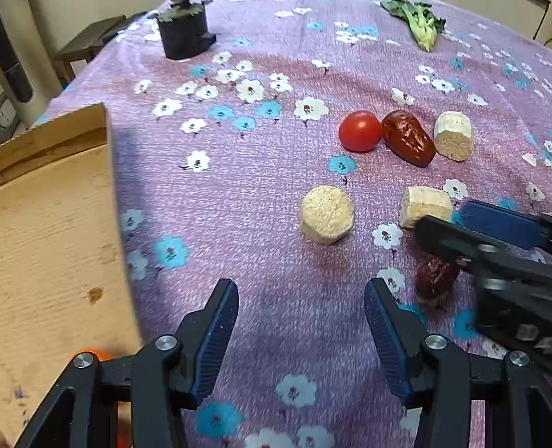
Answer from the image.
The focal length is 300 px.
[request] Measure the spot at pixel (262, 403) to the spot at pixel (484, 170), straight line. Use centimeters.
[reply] Approx. 24.0 cm
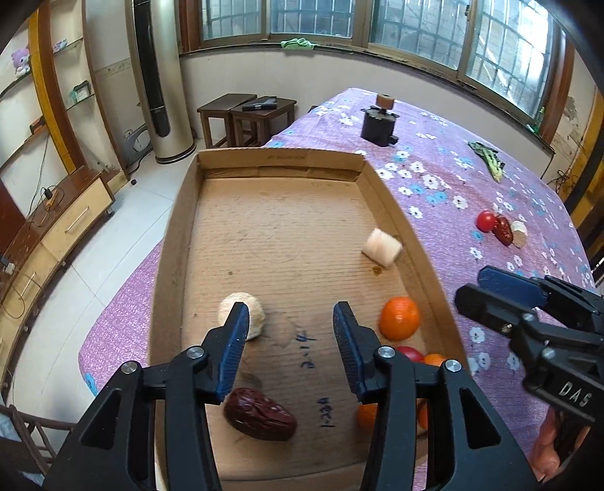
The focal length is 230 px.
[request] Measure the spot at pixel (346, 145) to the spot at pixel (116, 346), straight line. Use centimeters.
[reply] Approx. 39.4 cm
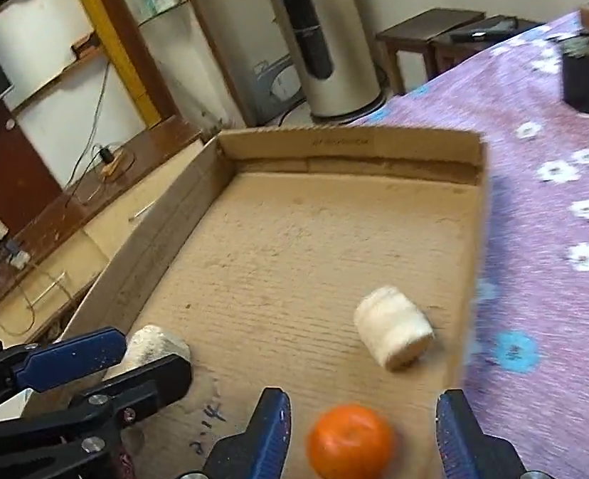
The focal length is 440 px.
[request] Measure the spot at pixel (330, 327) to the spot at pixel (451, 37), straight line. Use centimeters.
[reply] Approx. 129.7 cm
